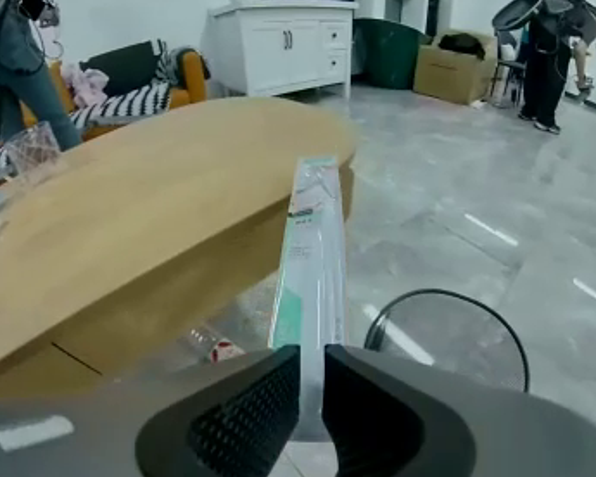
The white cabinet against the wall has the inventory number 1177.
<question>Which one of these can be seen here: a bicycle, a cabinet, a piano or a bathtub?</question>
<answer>Cabinet</answer>
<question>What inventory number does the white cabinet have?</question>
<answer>Number 1177</answer>
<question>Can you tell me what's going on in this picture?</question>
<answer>A gripper holds a long, slim package beside a wooden table in a room with a shiny grey floor, a white cabinet, an orange seat and people in the background.</answer>
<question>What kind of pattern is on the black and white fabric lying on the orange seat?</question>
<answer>The fabric has a pattern of black and white stripes.</answer>
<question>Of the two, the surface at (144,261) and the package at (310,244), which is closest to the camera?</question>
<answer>the package at (310,244)</answer>
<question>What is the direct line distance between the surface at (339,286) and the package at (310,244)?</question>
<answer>3 cm</answer>
